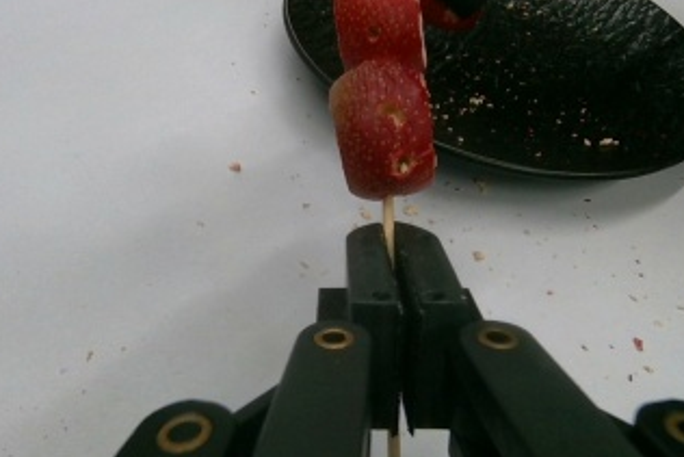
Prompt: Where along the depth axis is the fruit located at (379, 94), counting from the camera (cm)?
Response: 8.6 centimetres

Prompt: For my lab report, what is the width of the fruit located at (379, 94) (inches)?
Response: 0.7 inches

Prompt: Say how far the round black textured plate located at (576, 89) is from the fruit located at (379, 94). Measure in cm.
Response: 17.8 centimetres

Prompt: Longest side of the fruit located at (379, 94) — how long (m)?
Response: 0.026 metres

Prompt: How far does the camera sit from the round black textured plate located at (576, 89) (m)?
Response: 0.223 metres

